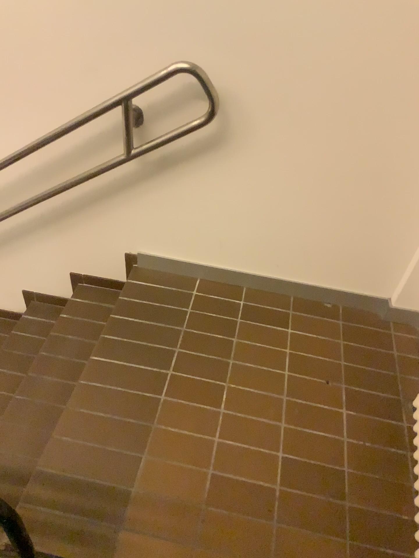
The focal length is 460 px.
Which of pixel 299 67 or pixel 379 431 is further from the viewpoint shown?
pixel 379 431

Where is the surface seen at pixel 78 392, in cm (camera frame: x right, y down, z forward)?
(-44, 41, 157)

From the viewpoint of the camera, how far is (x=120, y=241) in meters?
2.00

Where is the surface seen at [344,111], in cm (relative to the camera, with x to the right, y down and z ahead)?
(43, -51, 144)

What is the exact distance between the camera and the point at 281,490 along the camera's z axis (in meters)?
1.37

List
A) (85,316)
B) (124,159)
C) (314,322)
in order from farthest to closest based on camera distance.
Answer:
(85,316), (314,322), (124,159)

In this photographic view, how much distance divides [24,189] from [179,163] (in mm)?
694

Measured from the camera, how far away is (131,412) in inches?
59.9

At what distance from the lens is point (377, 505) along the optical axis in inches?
53.8

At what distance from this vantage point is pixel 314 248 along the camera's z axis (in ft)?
5.98

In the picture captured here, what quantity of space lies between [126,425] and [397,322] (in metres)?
1.18

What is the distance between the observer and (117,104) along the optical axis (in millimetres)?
1580

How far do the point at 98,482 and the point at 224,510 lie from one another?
37cm

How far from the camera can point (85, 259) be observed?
6.93 ft

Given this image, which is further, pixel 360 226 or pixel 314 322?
pixel 314 322

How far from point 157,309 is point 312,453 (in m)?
0.80

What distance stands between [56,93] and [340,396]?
57.2 inches

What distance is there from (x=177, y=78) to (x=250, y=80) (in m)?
0.24

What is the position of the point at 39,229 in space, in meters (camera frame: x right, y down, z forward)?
(-0.75, -0.20, 2.04)

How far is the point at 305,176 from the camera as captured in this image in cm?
162

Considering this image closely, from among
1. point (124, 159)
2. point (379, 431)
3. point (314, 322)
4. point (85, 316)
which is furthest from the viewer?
point (85, 316)

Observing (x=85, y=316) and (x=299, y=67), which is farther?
(x=85, y=316)

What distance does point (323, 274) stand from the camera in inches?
75.0
